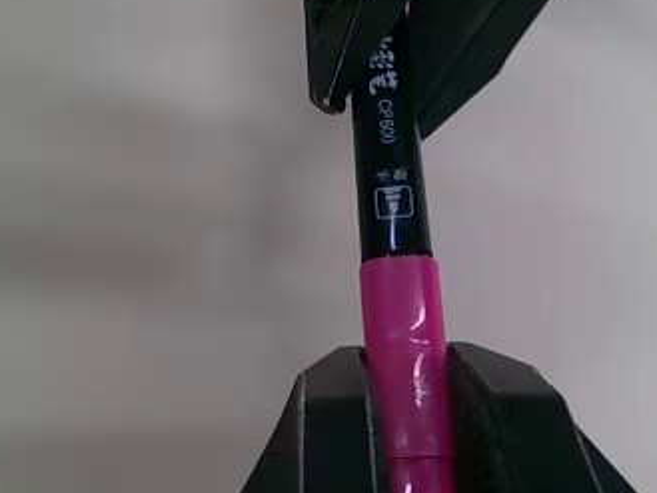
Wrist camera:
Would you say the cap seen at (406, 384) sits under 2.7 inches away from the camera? no
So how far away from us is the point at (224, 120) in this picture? 7.0 inches
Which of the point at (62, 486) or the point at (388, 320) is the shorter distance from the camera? the point at (388, 320)
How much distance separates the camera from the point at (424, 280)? 4.0 inches
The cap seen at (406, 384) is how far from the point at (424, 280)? 0.6 inches
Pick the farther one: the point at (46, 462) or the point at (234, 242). the point at (234, 242)
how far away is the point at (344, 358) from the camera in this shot 3.8 inches
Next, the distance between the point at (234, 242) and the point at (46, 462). 2.4 inches
